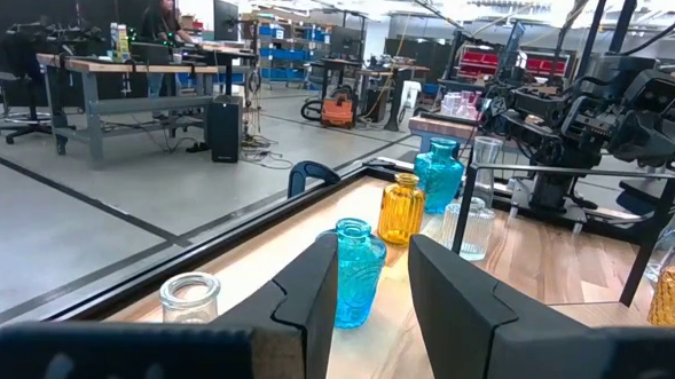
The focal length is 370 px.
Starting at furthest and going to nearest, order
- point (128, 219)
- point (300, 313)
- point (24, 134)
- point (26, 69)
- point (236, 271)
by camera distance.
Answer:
point (24, 134) > point (26, 69) > point (128, 219) > point (236, 271) > point (300, 313)

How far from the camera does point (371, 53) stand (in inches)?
216.37

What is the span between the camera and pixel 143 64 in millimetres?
3005

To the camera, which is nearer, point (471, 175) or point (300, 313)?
point (300, 313)

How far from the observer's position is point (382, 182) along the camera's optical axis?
805 mm

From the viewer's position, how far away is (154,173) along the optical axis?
317.2cm

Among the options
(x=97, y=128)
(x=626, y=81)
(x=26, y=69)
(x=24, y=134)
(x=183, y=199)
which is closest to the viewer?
(x=626, y=81)

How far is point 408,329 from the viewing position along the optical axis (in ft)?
1.21

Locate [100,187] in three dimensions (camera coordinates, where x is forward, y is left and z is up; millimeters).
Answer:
(2791, 1773, 17)

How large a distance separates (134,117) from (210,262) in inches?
152.71

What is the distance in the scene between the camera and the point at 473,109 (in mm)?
1963

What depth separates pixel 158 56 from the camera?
10.595 ft

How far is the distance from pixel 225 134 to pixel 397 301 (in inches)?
134.65

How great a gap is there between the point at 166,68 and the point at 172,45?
16.72 inches

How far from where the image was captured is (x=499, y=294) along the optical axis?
2.67 inches

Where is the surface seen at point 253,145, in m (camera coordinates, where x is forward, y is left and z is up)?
(4.311, 0.965, 0.503)

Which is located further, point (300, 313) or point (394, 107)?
point (394, 107)

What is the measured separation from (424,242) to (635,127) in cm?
52.2

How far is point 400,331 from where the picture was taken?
14.32 inches

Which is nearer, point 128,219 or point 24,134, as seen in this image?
point 128,219

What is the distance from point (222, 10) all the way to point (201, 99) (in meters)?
1.26

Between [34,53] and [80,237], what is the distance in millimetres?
2160

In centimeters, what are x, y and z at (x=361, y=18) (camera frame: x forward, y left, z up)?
(522.5, -34.3, 242.3)
